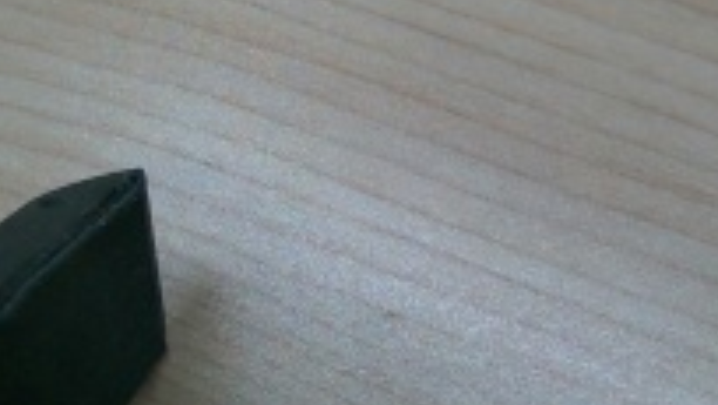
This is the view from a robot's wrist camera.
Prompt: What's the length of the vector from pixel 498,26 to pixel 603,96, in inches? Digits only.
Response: 0.8

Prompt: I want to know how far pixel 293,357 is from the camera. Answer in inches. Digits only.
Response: 3.9

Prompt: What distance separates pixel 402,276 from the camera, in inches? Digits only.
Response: 4.0

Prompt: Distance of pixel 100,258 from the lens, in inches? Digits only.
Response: 3.0

